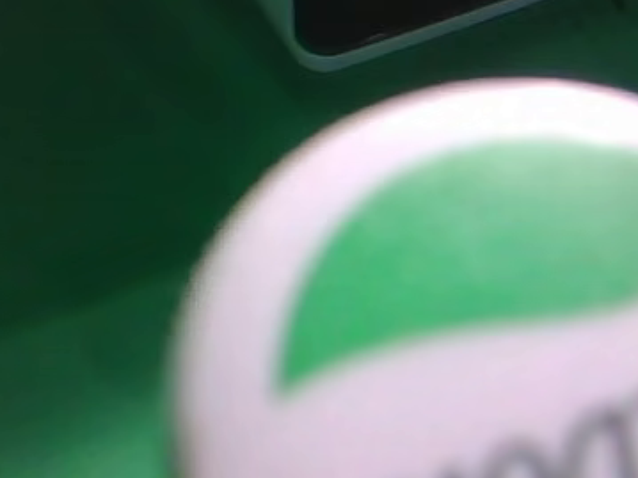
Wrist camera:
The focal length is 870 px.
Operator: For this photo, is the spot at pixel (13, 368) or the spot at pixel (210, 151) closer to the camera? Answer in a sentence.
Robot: The spot at pixel (13, 368) is nearer the lens.
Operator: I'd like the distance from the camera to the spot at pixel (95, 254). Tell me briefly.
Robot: Depth: 43.9 centimetres.
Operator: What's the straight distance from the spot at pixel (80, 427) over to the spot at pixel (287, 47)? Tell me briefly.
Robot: Roughly 24.2 centimetres in a straight line.
